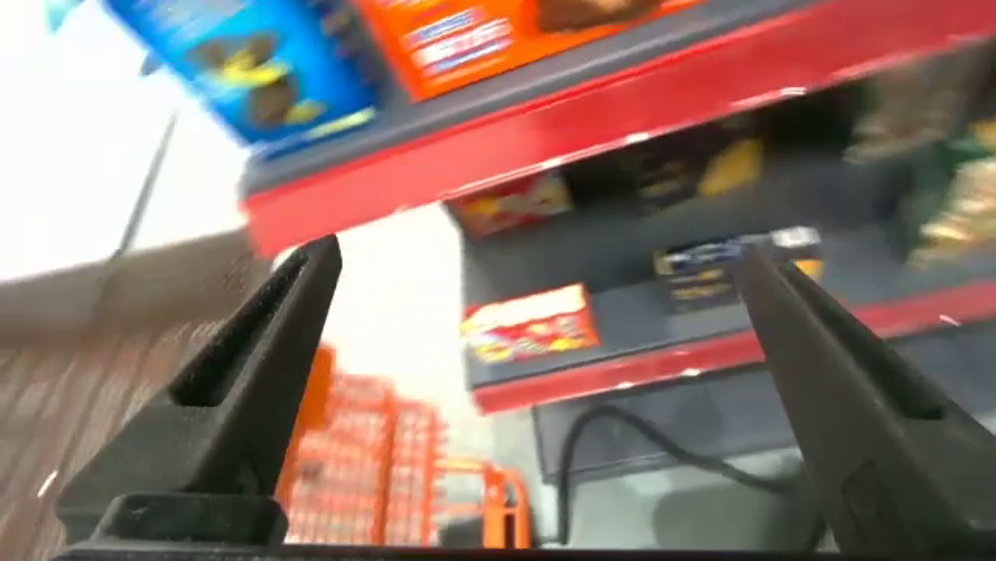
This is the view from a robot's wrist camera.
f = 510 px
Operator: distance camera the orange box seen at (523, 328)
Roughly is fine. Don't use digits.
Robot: six hundred sixty-two millimetres
